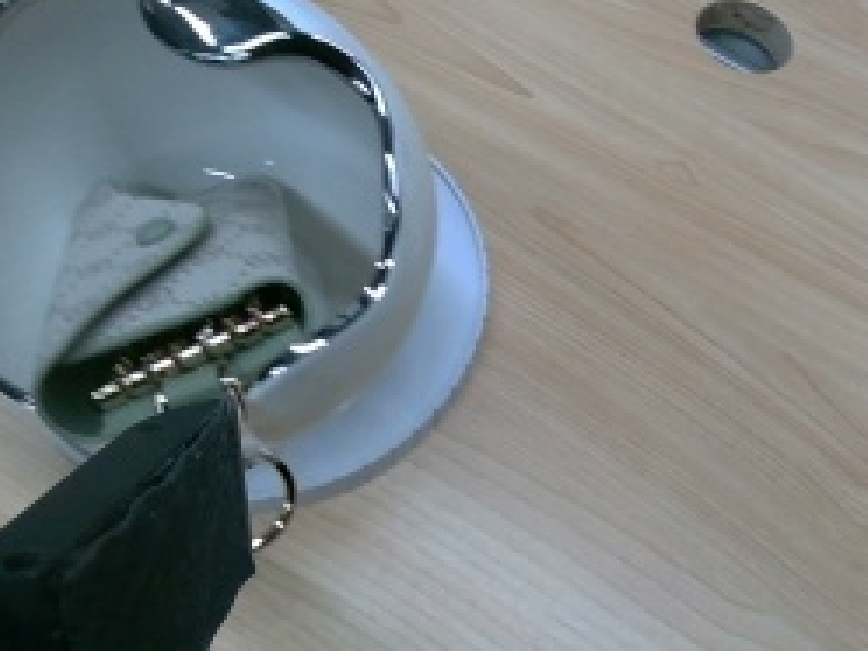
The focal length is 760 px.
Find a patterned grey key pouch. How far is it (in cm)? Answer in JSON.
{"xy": [187, 285], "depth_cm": 17.8}
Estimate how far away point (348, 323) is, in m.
0.179
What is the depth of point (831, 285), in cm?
31.6
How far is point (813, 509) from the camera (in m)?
0.274
